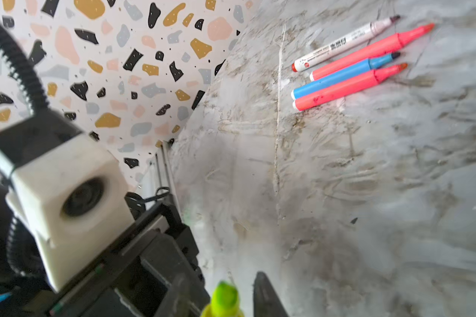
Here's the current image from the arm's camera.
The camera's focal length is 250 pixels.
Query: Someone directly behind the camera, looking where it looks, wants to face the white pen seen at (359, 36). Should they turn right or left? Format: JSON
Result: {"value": "right"}
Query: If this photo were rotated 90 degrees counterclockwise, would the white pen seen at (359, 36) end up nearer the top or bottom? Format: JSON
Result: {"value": "top"}
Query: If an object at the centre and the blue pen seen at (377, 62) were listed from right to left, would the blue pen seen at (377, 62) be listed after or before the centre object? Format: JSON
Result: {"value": "before"}
